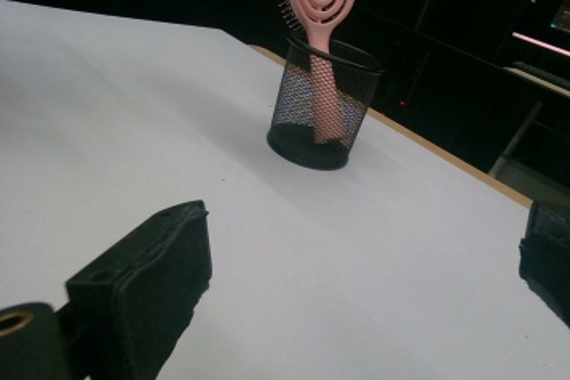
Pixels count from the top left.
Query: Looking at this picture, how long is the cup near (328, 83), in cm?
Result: 12.3cm
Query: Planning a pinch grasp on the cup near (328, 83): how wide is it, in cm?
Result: 7.8cm
